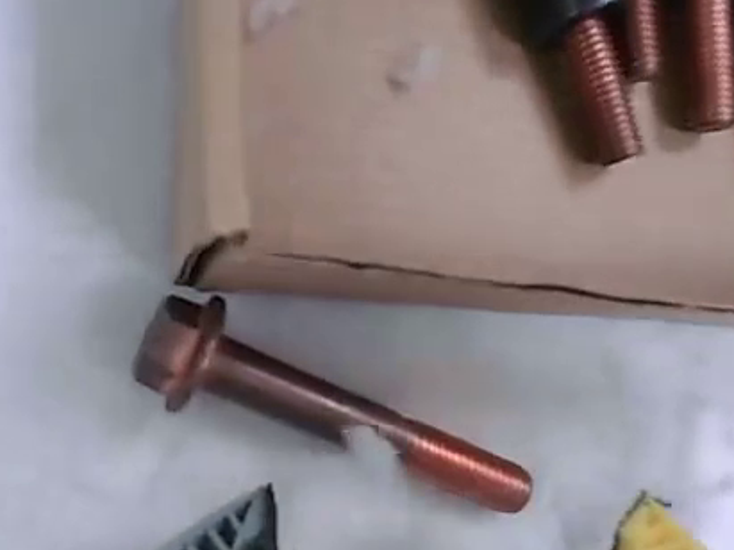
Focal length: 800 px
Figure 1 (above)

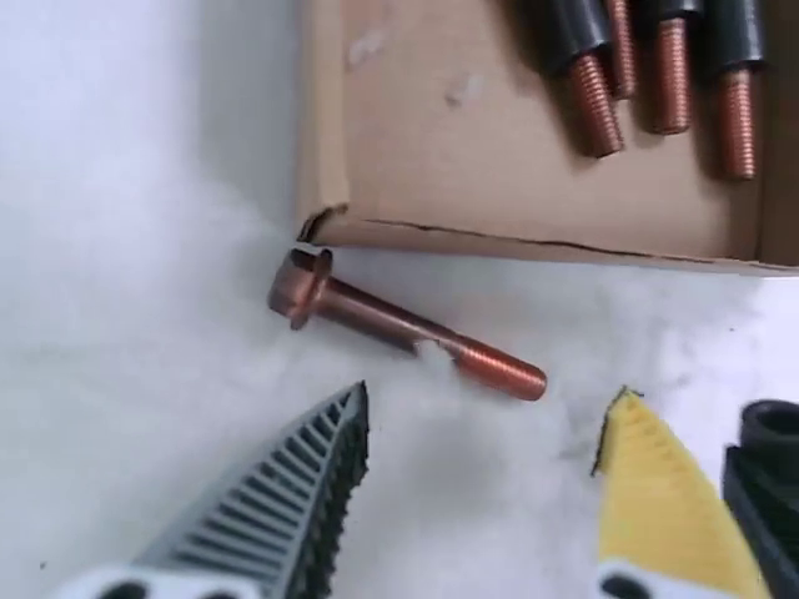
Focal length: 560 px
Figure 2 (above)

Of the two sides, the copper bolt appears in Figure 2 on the right.
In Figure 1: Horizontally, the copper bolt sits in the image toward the right.
